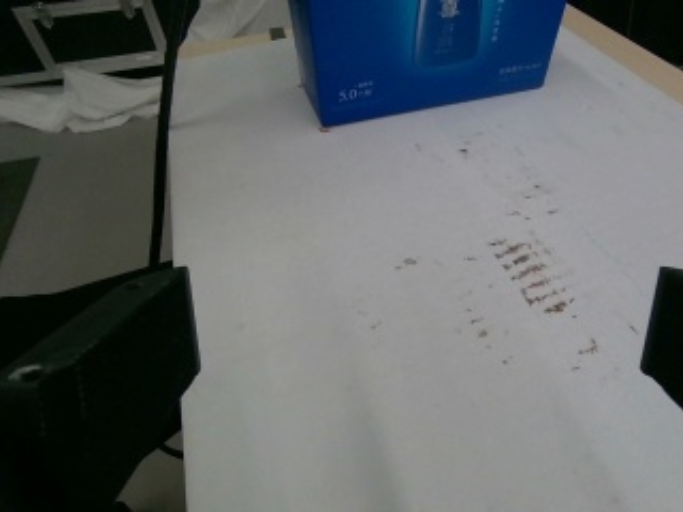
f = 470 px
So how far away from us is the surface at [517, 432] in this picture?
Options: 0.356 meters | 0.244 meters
0.244 meters
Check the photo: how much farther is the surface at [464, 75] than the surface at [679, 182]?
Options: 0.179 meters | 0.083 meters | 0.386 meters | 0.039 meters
0.083 meters
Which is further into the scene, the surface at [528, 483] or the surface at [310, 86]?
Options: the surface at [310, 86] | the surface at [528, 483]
the surface at [310, 86]
